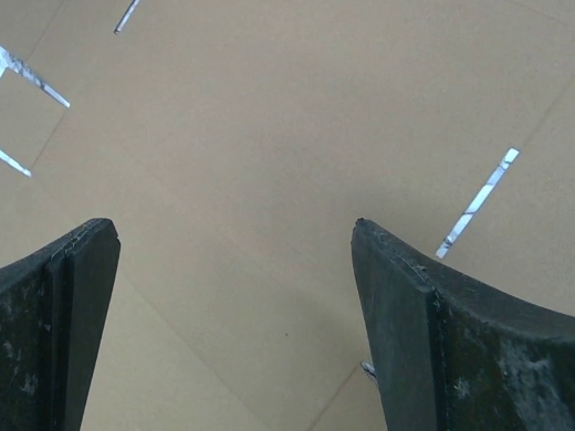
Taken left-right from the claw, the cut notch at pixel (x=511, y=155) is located 12 cm right.
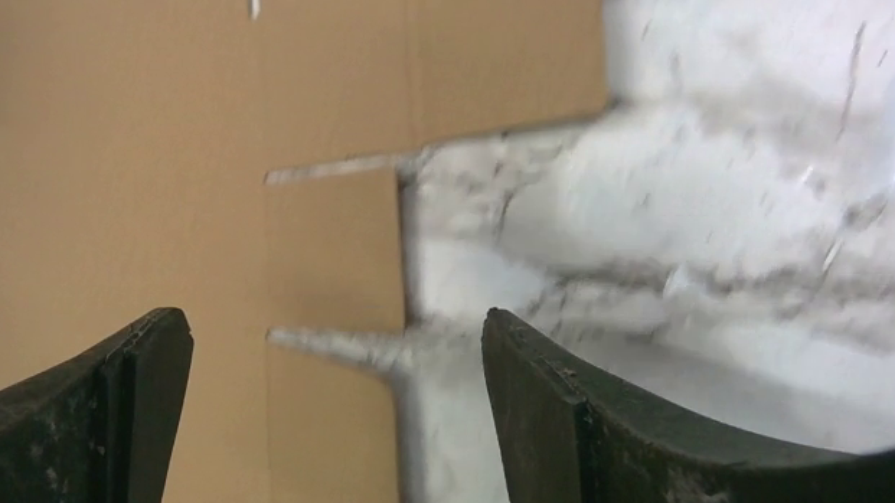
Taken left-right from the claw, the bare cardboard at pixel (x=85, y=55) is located 12 cm left.
